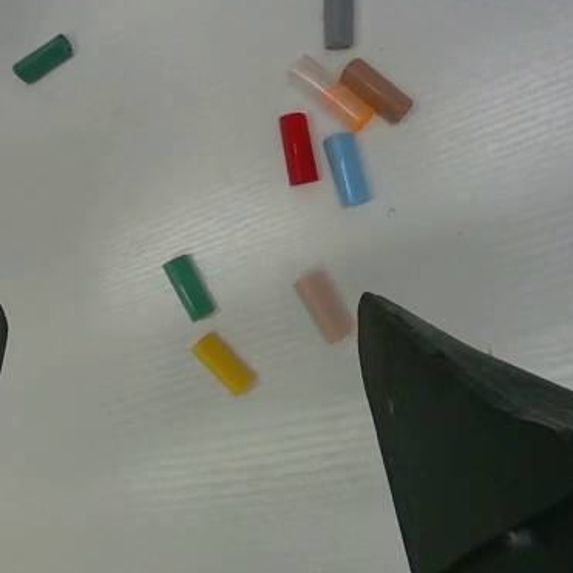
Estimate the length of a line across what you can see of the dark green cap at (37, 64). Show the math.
True span ≈ 3.2 cm
Edge pixels: (19, 77), (70, 43)
Span in pixels = √((70 − 19)² + (77 − 43)²) = 61 px
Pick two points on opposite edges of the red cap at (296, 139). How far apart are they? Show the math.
True span ≈ 3.1 cm
Edge pixels: (292, 112), (304, 182)
Span in pixels = √((304 − 292)² + (182 − 112)²) = 71 px
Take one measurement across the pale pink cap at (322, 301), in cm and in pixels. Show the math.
True span ≈ 3.2 cm
Edge pixels: (306, 274), (344, 337)
Span in pixels = √((344 − 306)² + (337 − 274)²) = 74 px
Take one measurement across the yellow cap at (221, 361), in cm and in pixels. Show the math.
True span ≈ 3.2 cm
Edge pixels: (201, 339), (249, 390)
Span in pixels = √((249 − 201)² + (390 − 339)²) = 70 px
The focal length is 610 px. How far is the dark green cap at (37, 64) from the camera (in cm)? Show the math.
Distance from the camera = focal length × true span / span in pixels = 610 × 3.2 / 61 = 32.0 cm
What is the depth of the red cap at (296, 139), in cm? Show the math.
Distance from the camera = focal length × true span / span in pixels = 610 × 3.1 / 71 = 26.6 cm
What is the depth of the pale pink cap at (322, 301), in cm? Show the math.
Distance from the camera = focal length × true span / span in pixels = 610 × 3.2 / 74 = 26.4 cm
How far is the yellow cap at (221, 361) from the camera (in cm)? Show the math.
Distance from the camera = focal length × true span / span in pixels = 610 × 3.2 / 70 = 27.9 cm
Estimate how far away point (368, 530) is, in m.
0.265
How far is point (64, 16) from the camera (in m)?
0.310
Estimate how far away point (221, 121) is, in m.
0.282
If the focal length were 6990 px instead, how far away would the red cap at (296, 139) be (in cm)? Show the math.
Distance from the camera = focal length × true span / span in pixels = 6990 × 3.1 / 71 = 305.2 cm
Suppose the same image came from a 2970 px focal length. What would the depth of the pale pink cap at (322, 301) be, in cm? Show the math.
Distance from the camera = focal length × true span / span in pixels = 2970 × 3.2 / 74 = 128.4 cm
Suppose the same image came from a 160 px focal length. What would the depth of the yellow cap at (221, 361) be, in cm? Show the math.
Distance from the camera = focal length × true span / span in pixels = 160 × 3.2 / 70 = 7.3 cm
